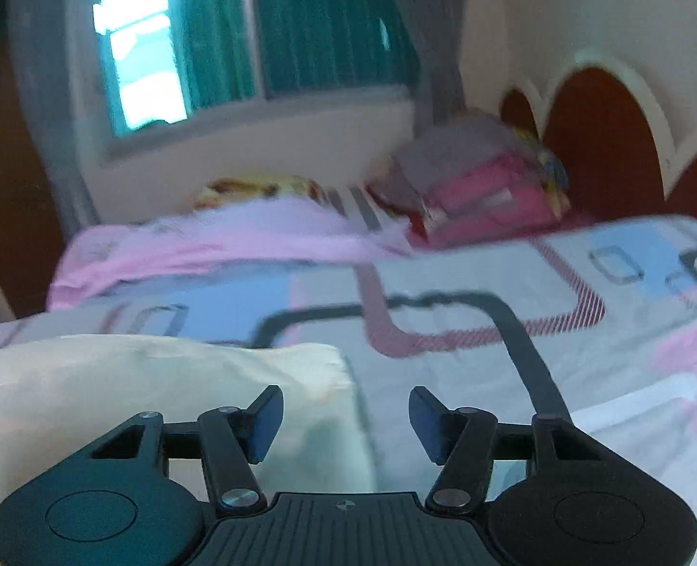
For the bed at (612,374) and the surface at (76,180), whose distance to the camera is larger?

The surface at (76,180)

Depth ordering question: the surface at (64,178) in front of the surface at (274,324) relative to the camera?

No

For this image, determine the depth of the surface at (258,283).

Around 0.39 m

